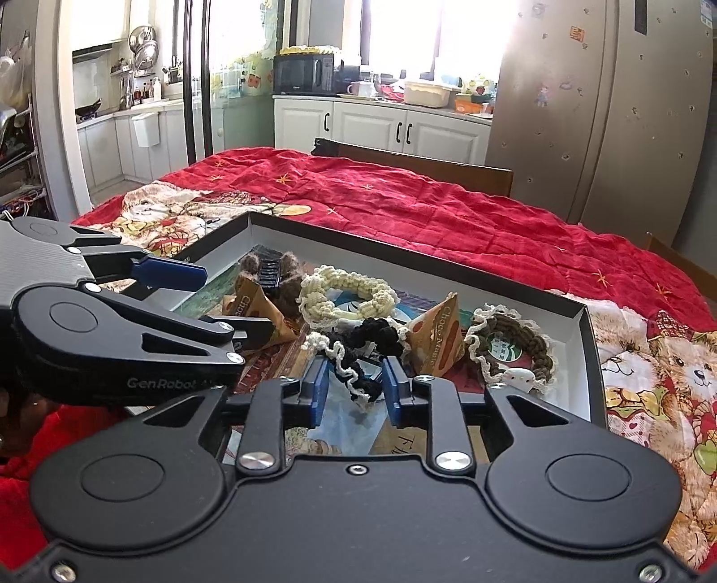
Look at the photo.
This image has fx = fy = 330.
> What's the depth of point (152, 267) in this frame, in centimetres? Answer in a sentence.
The distance between the lens and point (152, 267) is 16.5 centimetres.
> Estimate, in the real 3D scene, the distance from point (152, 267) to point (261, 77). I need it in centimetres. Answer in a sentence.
The Euclidean distance from point (152, 267) to point (261, 77) measures 219.9 centimetres.
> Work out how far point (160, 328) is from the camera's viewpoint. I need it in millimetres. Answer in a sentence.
The camera is separated from point (160, 328) by 108 millimetres.
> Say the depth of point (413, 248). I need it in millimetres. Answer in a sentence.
The camera is separated from point (413, 248) by 338 millimetres.
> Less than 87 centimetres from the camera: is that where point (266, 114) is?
no
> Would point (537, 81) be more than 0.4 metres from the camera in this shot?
yes
